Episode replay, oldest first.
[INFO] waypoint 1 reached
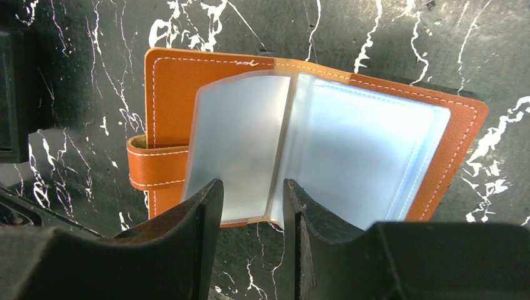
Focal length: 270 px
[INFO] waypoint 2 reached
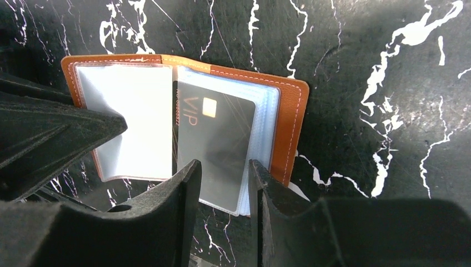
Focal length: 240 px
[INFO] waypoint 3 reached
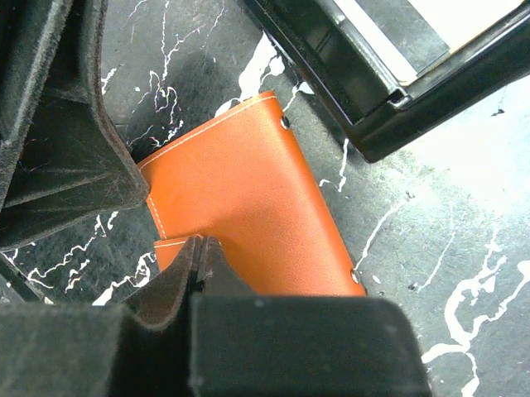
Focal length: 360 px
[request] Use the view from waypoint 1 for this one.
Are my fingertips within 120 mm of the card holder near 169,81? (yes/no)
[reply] yes
